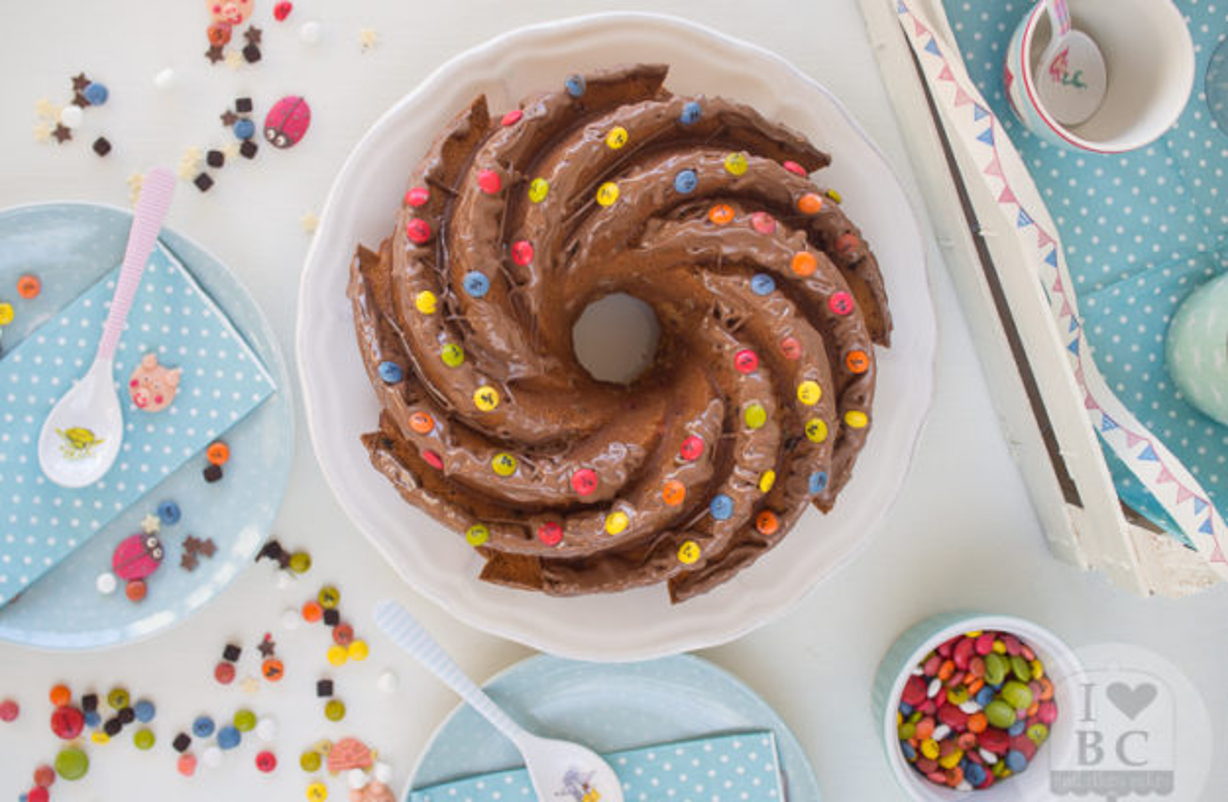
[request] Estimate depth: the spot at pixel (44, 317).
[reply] Roughly 637 mm.
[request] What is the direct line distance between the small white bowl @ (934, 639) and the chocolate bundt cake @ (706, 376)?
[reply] I'd say 186 mm.
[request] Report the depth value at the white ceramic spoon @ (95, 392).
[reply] 624 mm, roughly.
